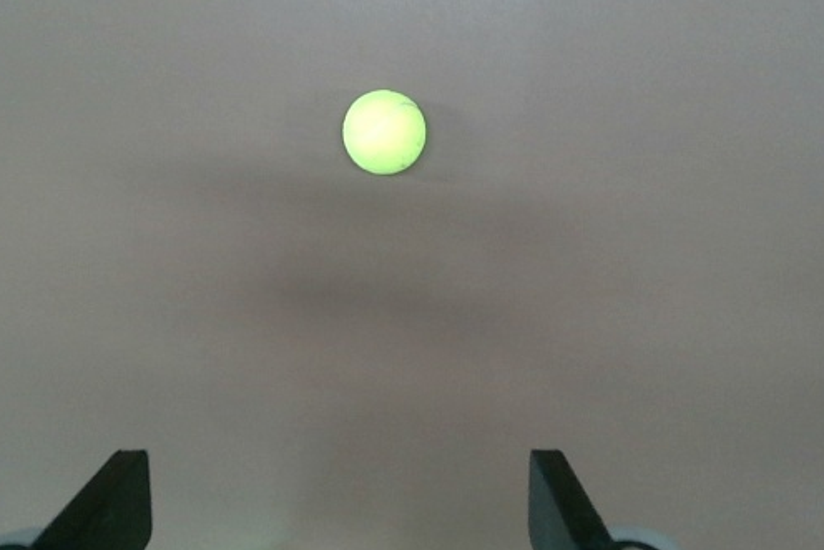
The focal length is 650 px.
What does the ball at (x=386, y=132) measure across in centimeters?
6.5 centimetres

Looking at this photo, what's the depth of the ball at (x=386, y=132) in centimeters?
49.6 centimetres

